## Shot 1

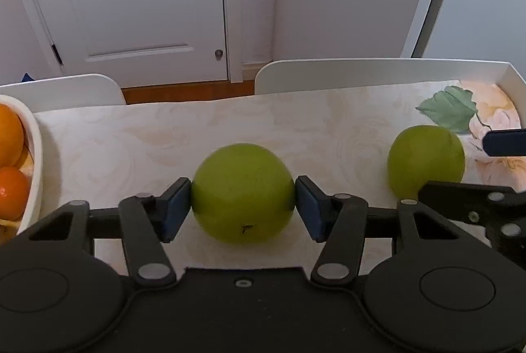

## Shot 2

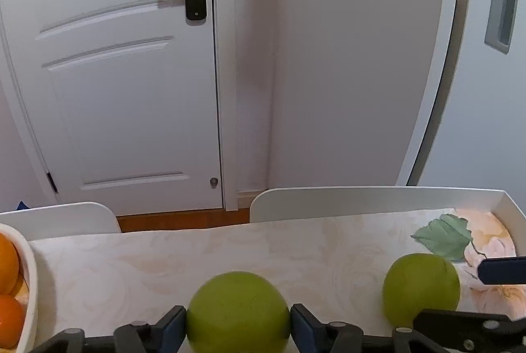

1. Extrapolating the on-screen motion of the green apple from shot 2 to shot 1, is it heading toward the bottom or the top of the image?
the top
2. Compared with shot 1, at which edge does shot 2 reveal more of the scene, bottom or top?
top
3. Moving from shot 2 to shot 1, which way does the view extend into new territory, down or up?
down
